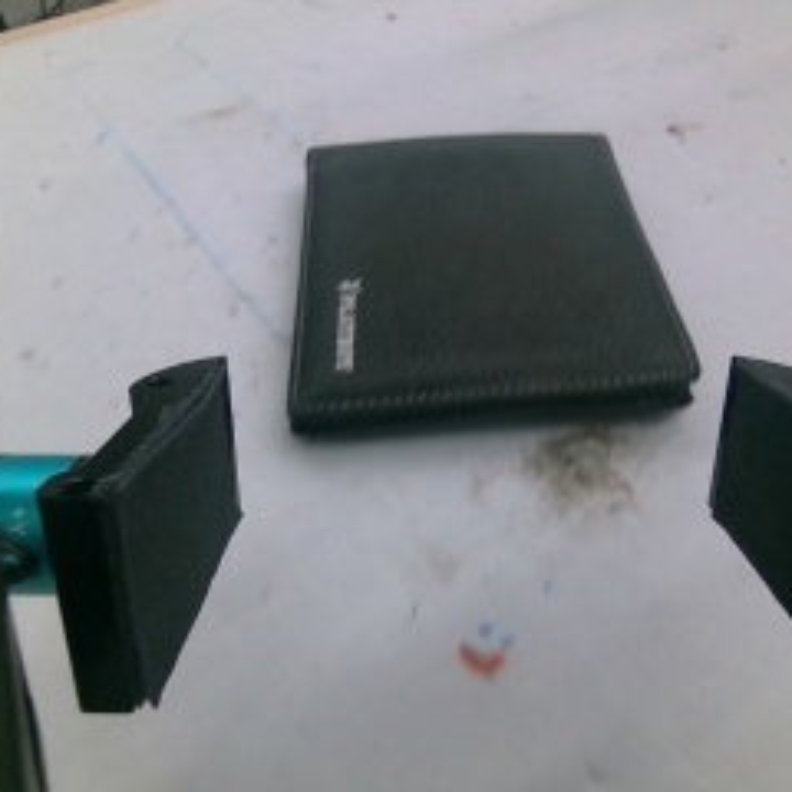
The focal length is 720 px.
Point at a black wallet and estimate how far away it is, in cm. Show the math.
Location: (480, 278)
Endpoints: (299, 289), (654, 263)
Apparent span = sqrt((654 - 299)**2 + (289 - 263)**2) = 356 px
Actual span ~ 9.6 cm
Depth = focal length * actual span / apparent span = 720 * 9.6 / 356 = 19.4 cm
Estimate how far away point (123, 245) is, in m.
0.232
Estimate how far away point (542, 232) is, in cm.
20.2
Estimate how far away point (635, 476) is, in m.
0.166
